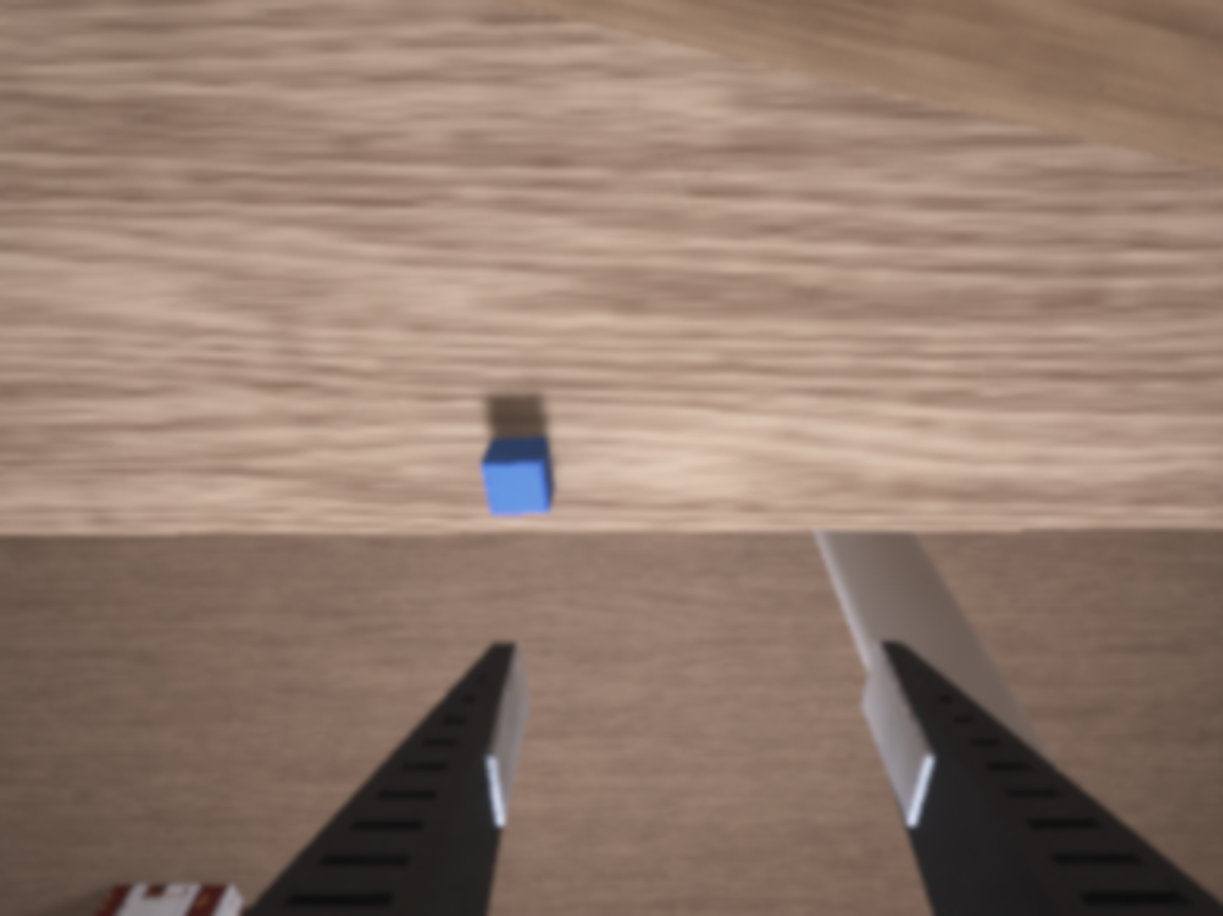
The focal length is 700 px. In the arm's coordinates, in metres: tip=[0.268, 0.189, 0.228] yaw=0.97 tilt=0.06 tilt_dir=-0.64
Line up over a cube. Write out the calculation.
Cube: at (517, 476)
Going straight down, the gripper lands at: (673, 410)
Offset right in the image ≈ -0.053 m
Offset up in the image ≈ -0.015 m
Image right, in the arm's axes = (cos(yaw), sin(yaw)) = (cos(0.97), sin(0.97)) = (0.565, 0.825)
Image up, in the arm's axes = (-sin(yaw), cos(yaw)) = (-0.825, 0.565)
Move = offset right × image right + offset up × image up = -0.053 × (0.565, 0.825) + (-0.015) × (-0.825, 0.565) = (-0.018, -0.052) m
New position = tip + move = (0.268, 0.189) + (-0.018, -0.052) = (0.250, 0.137) m
Distance to move = √((-0.018)² + (-0.052)²) = 0.055 m
Already lined up (within 0.02 m)? 0.055 ≥ 0.02, so no
